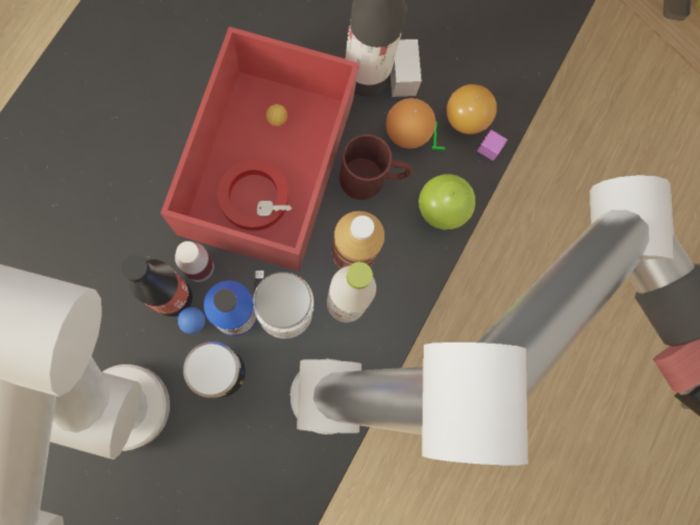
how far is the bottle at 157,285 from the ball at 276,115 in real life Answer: About 35.5cm
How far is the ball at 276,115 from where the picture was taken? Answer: About 99.8cm
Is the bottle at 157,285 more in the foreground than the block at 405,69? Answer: Yes
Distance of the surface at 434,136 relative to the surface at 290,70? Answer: About 25.5cm
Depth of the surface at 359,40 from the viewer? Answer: About 90.3cm
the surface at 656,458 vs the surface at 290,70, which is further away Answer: The surface at 656,458
